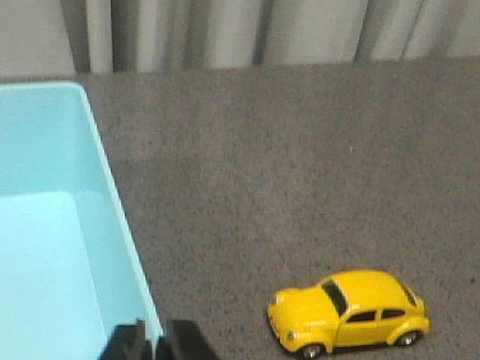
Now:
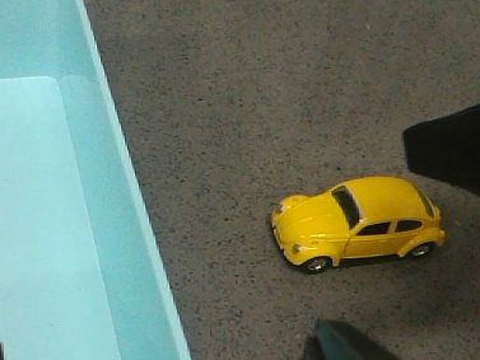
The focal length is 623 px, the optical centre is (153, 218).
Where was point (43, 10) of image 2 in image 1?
[62, 136]
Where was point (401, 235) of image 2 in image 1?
[388, 323]
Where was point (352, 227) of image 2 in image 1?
[340, 315]
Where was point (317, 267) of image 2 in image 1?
[312, 354]
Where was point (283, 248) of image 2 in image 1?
[279, 336]
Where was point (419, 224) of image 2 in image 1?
[403, 312]
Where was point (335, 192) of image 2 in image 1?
[324, 285]
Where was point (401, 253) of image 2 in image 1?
[390, 341]
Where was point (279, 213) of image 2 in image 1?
[274, 304]
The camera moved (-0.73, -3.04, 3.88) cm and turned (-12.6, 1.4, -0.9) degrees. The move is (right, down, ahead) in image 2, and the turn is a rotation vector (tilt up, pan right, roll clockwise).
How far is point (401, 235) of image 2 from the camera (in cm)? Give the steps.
Same point in image 1: (388, 323)
Lens distortion: small
Without the rotation = (388, 323) rotated by (12.6, -1.4, 0.9) degrees = (367, 188)
Disparity in y = 188 - 235 = -47 px
Pixels from centre = 188 - 218 = -30 px
Depth = (focal length * move down - pixels from centre * move ahead) / disparity = (623 * (-3.04) - (-30) * 3.88) / (-47) = (-1893.92 - (-116.4)) / (-47) = -1777.52 / (-47) = 37.8 cm
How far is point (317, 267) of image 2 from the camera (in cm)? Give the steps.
Same point in image 1: (312, 354)
Lens distortion: small
Without the rotation = (312, 354) rotated by (12.6, -1.4, 0.9) degrees = (291, 217)
Disparity in y = 217 - 267 = -50 px
Pixels from centre = 217 - 218 = -1 px
Depth = (focal length * move down - pixels from centre * move ahead) / disparity = (623 * (-3.04) - (-1) * 3.88) / (-50) = (-1893.92 - (-3.88)) / (-50) = -1890.04 / (-50) = 37.8 cm
